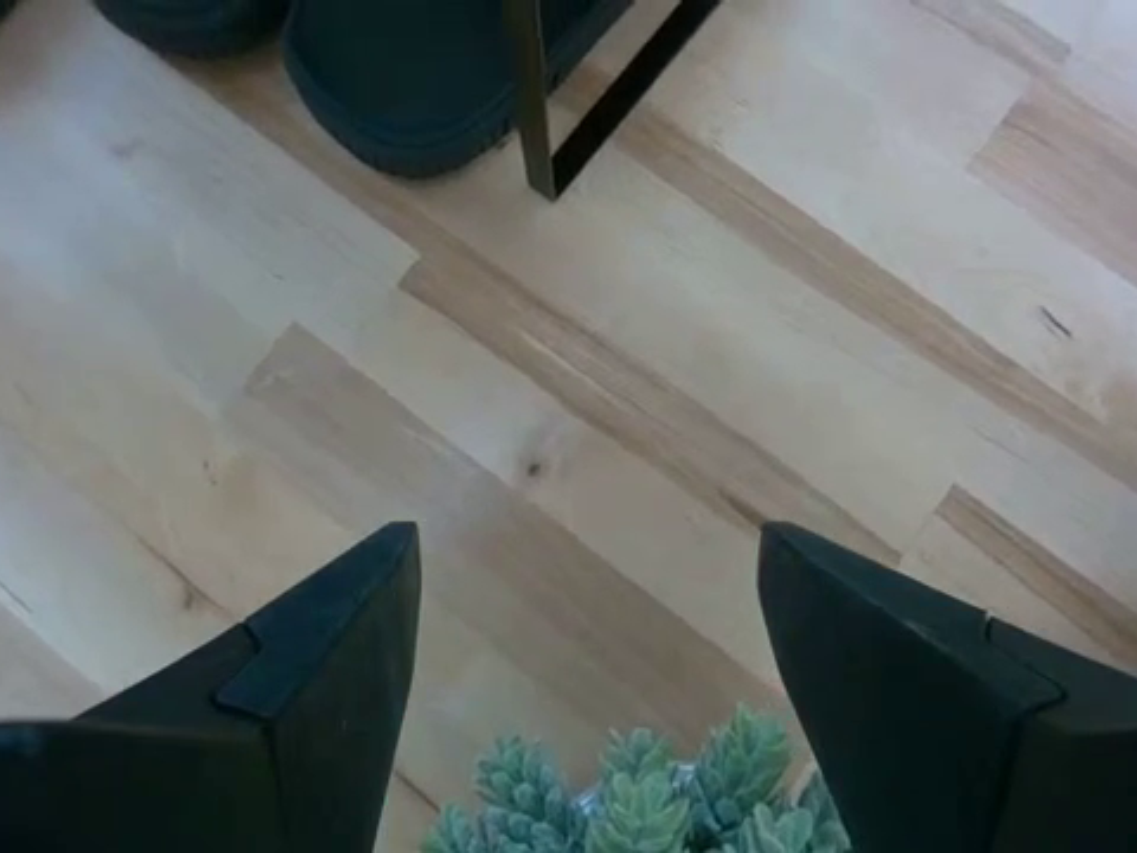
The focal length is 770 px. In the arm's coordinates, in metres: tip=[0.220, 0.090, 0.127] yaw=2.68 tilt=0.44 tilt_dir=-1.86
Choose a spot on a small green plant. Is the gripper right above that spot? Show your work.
Small green plant: pixel (647, 794)
Going straight down, the gripper lands at: (607, 514)
Offset right in the picture: about 0.007 m
Offset up in the picture: about -0.048 m
Picture right, in the arm's axes = (cos(yaw), sin(yaw)) = (cos(2.68), sin(2.68)) = (-0.895, 0.445)
Picture up, in the arm's axes = (-sin(yaw), cos(yaw)) = (-0.445, -0.895)
Move = offset right * picture right + offset up * picture up = 0.007 * (-0.895, 0.445) + (-0.048) * (-0.445, -0.895) = (0.015, 0.046) m
Target = tip + move = (0.220, 0.090) + (0.015, 0.046) = (0.235, 0.136) m
Distance to move = sqrt(0.015^2 + 0.046^2) = 0.048 m
Lined up (within 0.02 m)? 0.048 >= 0.02, so no
